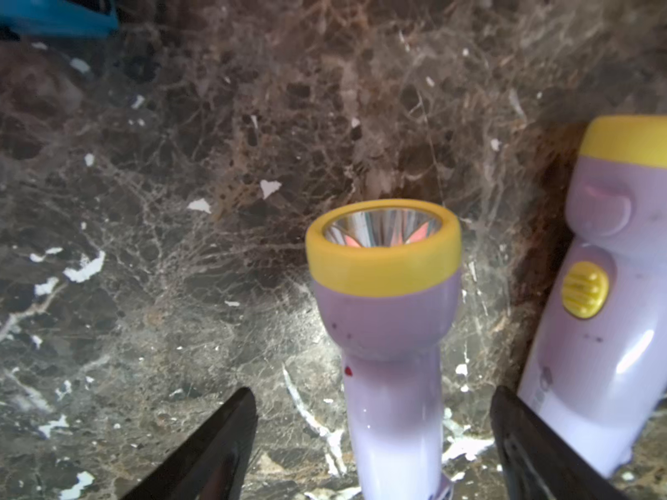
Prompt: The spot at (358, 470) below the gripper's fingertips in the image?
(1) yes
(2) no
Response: (1)

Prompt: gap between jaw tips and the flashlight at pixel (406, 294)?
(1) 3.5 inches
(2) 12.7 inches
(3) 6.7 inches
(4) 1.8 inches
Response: (4)

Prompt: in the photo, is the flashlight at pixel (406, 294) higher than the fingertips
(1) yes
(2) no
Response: (1)

